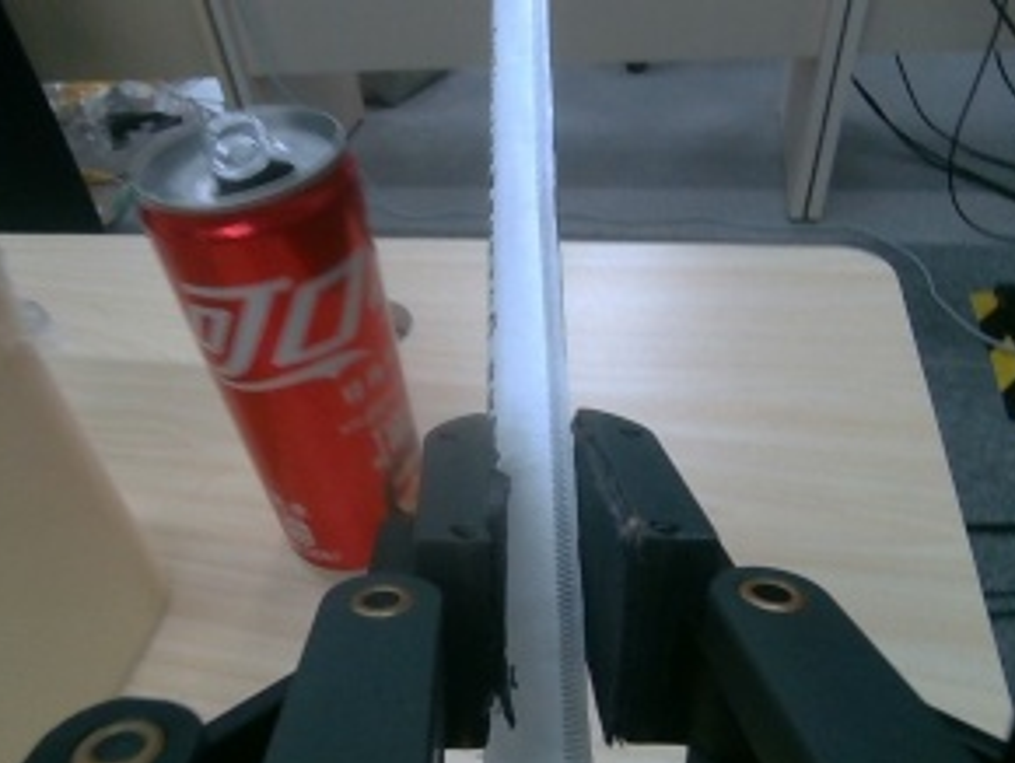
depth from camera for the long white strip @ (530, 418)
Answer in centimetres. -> 10.0 cm
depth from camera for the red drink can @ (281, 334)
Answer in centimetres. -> 19.6 cm
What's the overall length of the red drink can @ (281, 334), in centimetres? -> 12.4 cm
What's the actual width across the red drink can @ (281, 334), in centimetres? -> 5.2 cm
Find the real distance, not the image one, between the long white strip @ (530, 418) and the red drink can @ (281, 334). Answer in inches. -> 4.5 in
